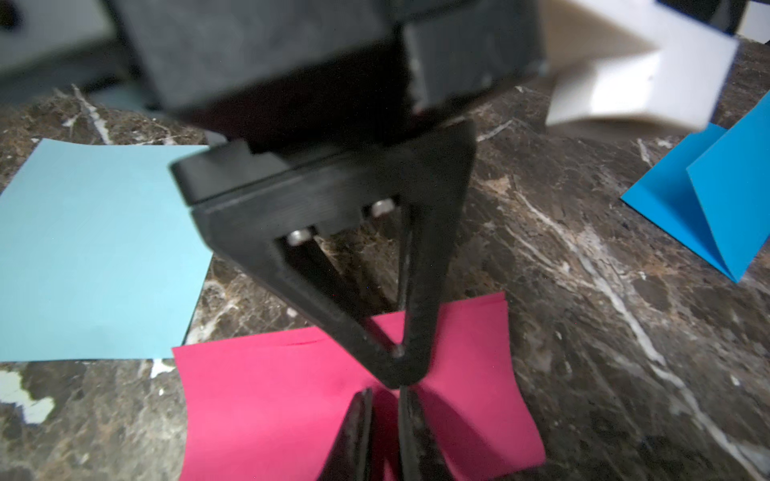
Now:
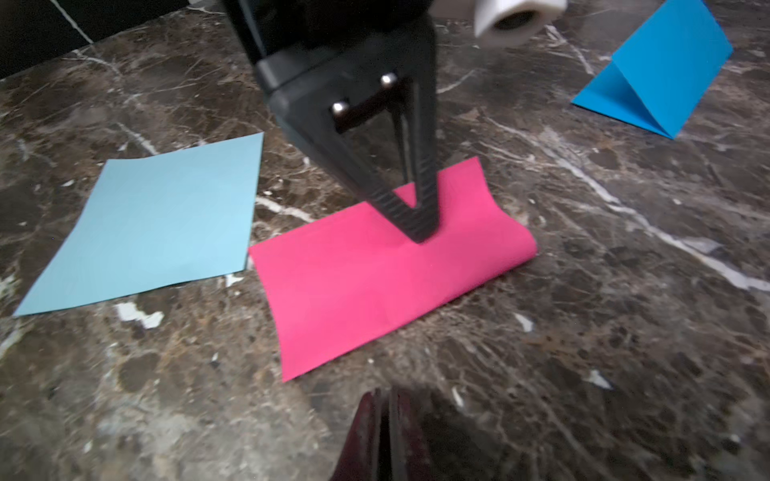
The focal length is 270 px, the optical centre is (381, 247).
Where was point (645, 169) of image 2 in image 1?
[700, 320]
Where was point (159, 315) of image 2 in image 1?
[49, 404]
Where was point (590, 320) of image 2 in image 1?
out of view
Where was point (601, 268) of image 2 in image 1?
[634, 467]
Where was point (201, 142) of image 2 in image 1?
[169, 140]
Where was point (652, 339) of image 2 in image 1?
out of view
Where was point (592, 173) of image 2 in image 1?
[635, 310]
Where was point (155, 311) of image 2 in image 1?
[45, 396]
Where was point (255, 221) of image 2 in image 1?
[209, 280]
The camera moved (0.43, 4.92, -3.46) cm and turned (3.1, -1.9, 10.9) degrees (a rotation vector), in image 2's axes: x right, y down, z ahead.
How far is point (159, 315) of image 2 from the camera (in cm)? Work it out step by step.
Same point in image 1: (49, 404)
Lens distortion: small, but non-square pixels can throw off triangulation
Depth ≈ 13.3 cm
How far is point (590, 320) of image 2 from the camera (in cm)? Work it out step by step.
Same point in image 1: out of view, so can't triangulate
Depth ≈ 11.1 cm
